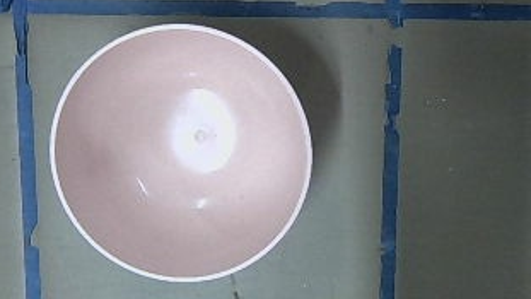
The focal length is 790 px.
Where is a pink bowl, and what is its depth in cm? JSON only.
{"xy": [181, 144], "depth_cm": 51.3}
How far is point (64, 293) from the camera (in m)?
0.538
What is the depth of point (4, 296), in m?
0.539
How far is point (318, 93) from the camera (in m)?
0.515
